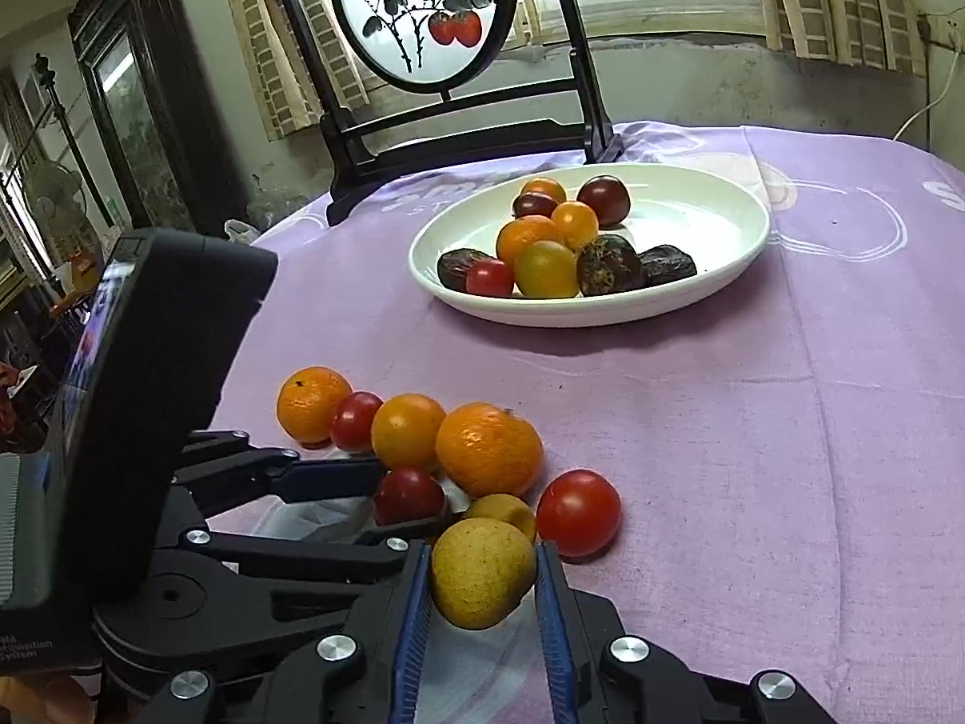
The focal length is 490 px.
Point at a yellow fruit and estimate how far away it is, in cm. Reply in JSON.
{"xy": [482, 573], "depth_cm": 11.0}
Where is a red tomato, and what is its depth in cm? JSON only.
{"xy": [408, 497], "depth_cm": 18.7}
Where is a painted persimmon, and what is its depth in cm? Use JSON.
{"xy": [444, 30], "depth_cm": 40.1}
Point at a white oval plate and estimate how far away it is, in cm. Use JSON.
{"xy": [722, 271], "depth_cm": 22.1}
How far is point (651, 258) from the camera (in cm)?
24.8
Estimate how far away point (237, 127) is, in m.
1.282
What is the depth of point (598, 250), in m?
0.239
